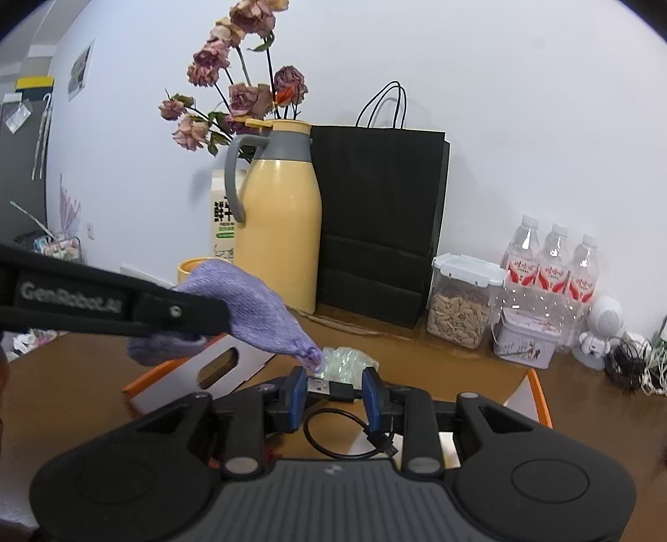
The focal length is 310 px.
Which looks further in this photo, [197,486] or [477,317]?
[477,317]

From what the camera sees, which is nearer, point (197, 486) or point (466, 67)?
point (197, 486)

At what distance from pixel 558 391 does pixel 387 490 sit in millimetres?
464

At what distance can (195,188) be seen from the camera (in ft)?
2.623

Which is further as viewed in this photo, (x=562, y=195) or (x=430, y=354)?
(x=562, y=195)

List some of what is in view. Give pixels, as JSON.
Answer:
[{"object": "black USB cable", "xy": [332, 388]}]

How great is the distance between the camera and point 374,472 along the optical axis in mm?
54

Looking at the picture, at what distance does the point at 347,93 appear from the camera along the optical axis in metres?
0.542

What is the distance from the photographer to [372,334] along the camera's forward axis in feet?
1.137

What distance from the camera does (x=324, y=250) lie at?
1.831ft

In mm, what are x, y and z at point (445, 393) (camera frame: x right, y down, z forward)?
(129, 107, 333)

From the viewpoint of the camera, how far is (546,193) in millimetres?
445

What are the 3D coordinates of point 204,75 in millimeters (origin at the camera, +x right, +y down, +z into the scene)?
(-257, -444, 450)

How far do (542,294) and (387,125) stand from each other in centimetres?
43.2

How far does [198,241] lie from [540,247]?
871 mm

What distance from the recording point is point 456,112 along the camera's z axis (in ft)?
1.541

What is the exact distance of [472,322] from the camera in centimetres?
44.9

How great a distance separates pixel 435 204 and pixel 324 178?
204mm
